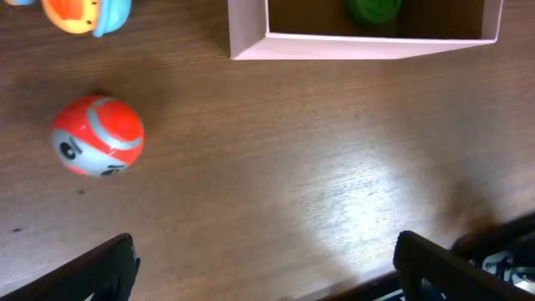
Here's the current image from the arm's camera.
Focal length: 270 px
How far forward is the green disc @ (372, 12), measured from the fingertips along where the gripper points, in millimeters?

Along the tool axis, the green disc @ (372, 12) sits beyond the tool tip by 214 mm.

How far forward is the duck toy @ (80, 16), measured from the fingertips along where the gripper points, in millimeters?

Along the tool axis, the duck toy @ (80, 16) sits beyond the tool tip by 128 mm.

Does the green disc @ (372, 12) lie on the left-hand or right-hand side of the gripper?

In this image, the green disc @ (372, 12) sits on the gripper's right.

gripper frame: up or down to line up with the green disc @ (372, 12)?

In the gripper's own frame, the vertical direction toward the green disc @ (372, 12) is up.

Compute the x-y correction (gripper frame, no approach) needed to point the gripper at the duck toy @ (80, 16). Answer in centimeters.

To center the duck toy @ (80, 16) on the tool axis, the gripper moves 12 cm left and 7 cm up.

